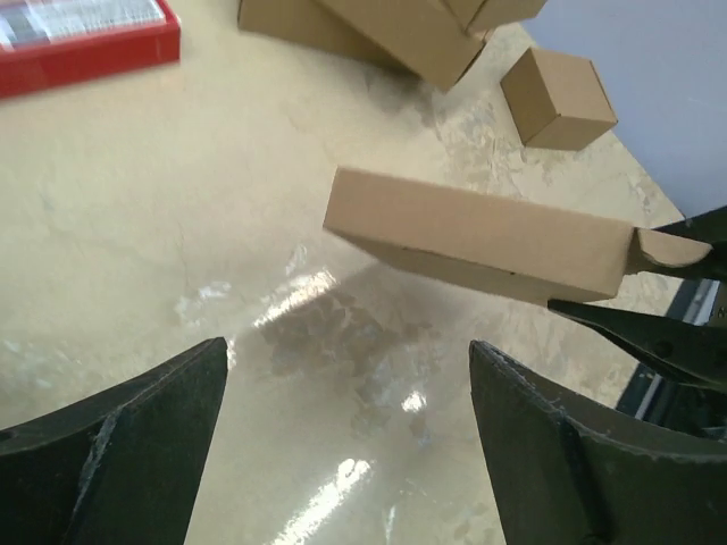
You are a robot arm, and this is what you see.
end effector to the white label axial = 27.1 centimeters
the red carton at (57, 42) forward offset from the jaw tips along the gripper's axis = 26.5 centimeters
the red carton left or right of hand = Left
left/right shift for the white label = Left by 23.8 centimeters
